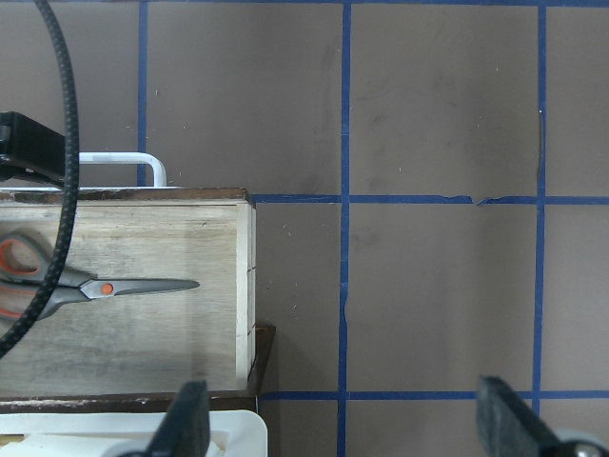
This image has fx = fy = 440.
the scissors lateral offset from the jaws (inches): left: 8.6
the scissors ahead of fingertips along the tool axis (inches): 9.0
